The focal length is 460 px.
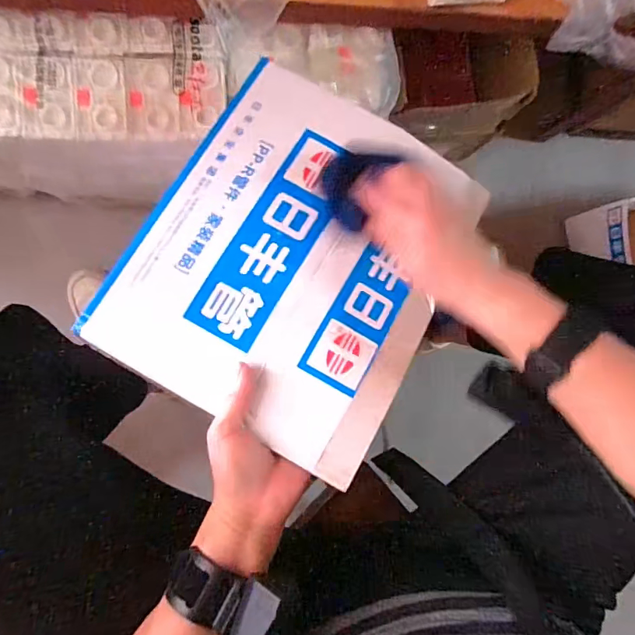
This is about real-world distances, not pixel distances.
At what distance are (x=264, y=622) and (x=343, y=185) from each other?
0.322 m

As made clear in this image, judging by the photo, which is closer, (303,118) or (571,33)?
(303,118)

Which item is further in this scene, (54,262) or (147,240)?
(54,262)

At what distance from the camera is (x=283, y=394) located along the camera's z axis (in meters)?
0.351

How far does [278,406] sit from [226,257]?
127 mm

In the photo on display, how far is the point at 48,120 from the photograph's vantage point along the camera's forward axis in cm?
46.4

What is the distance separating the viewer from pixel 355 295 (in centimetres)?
37.5

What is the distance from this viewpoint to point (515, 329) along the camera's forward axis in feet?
1.061

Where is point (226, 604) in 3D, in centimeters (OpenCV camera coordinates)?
(-5.8, 18.5, 29.9)

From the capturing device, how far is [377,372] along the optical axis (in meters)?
0.357

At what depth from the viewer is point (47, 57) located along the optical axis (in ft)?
1.520

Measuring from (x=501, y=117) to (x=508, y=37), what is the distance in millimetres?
104

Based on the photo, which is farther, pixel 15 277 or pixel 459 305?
pixel 15 277

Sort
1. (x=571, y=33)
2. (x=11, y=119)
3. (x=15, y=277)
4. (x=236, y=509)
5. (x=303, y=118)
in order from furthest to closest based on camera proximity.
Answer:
(x=15, y=277) > (x=571, y=33) > (x=11, y=119) > (x=303, y=118) > (x=236, y=509)

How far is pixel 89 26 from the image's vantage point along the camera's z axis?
0.468m

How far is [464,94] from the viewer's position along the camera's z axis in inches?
25.70

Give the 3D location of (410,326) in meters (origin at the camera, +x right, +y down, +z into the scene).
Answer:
(0.074, 0.007, 0.371)

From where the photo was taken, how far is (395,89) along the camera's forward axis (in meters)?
0.522

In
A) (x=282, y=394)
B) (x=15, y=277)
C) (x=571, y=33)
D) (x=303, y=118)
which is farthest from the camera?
(x=15, y=277)

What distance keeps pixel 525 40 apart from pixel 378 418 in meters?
0.536

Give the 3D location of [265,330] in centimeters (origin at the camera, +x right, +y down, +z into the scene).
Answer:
(-4.0, 1.0, 36.2)

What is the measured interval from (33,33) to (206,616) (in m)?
0.542

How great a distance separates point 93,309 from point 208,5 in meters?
0.284
